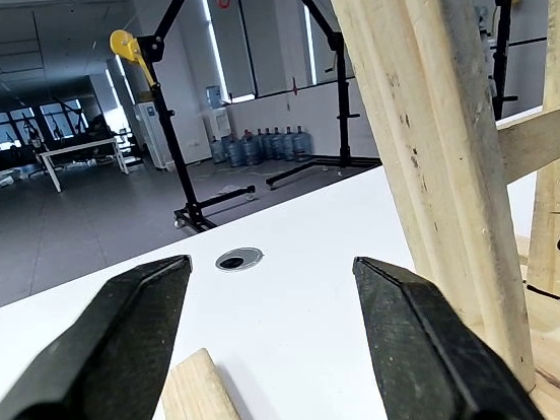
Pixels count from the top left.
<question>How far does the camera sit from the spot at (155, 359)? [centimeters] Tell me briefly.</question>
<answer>Approximately 7.2 cm.</answer>
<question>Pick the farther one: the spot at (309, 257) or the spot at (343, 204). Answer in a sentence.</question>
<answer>The spot at (343, 204) is deeper.</answer>
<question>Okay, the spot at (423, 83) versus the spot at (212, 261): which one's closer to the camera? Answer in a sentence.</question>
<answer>The spot at (423, 83) is closest.</answer>
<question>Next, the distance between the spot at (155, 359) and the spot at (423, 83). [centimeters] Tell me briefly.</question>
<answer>Estimated: 10.9 cm.</answer>
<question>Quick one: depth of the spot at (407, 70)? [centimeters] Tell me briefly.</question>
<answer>Close to 10.0 cm.</answer>
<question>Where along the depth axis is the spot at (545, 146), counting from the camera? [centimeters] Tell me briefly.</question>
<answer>Approximately 14.7 cm.</answer>
